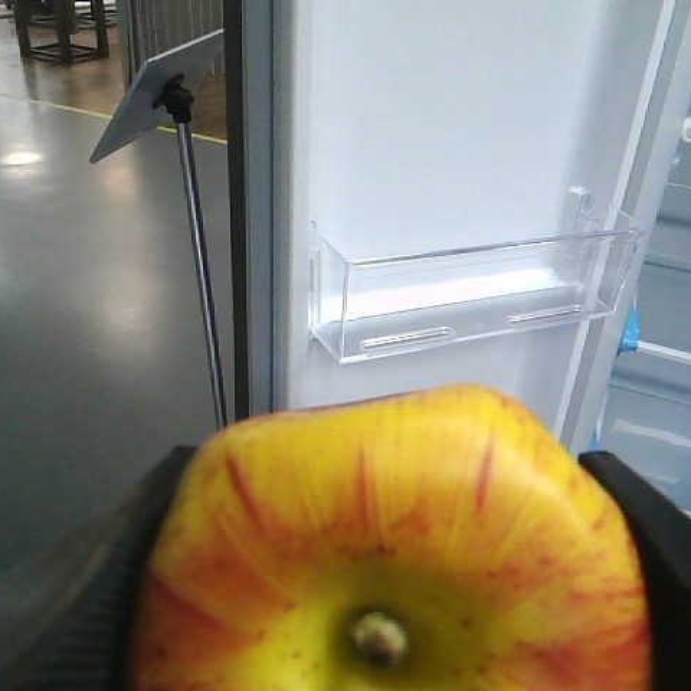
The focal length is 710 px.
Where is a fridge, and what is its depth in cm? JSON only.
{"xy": [474, 195], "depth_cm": 59.7}
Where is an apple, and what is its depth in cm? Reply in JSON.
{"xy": [413, 540], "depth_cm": 8.5}
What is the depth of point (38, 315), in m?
2.592
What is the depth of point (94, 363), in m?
2.365
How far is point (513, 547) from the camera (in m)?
0.085
